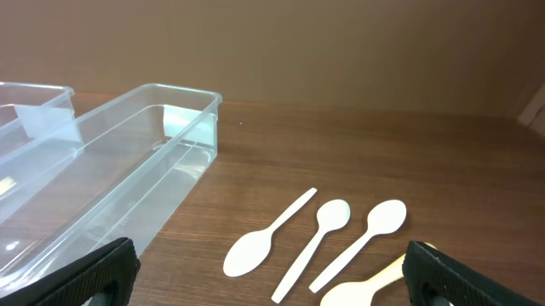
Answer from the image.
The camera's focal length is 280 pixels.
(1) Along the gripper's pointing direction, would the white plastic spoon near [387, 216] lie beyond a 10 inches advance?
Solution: No
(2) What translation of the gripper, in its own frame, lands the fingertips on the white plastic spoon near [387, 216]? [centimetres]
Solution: 14.2 centimetres right; 14.1 centimetres down; 20.4 centimetres forward
